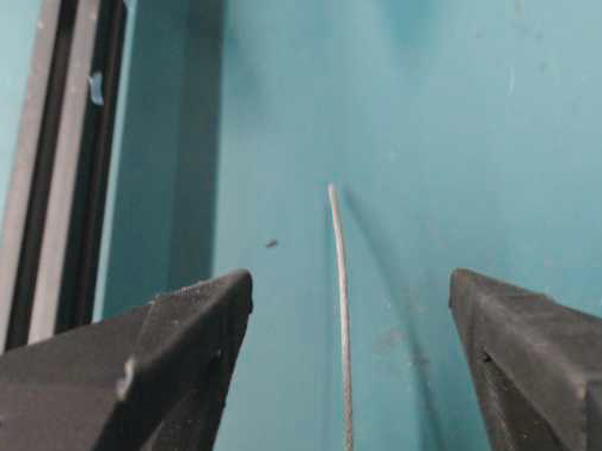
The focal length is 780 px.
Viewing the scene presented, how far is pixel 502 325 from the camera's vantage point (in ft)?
0.40

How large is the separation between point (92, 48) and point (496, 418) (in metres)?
0.16

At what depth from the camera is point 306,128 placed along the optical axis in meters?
0.25

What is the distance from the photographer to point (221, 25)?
277 mm

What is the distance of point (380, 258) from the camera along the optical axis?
0.753 feet

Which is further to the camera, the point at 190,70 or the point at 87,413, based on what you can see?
the point at 190,70

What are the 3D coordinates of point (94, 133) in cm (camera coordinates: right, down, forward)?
(-6.0, -2.7, 22.9)

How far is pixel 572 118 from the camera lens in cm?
24.0

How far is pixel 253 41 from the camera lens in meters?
0.27

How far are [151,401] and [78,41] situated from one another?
0.531 ft

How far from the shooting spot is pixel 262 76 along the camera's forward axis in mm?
265

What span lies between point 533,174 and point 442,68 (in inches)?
1.91

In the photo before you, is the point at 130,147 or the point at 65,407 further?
the point at 130,147

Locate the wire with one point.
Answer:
[344, 327]

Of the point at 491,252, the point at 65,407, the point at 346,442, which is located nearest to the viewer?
the point at 65,407

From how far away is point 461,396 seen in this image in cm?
20.8

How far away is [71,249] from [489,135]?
12.9 centimetres

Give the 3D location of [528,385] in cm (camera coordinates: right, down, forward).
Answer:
(3.3, 2.4, 11.2)
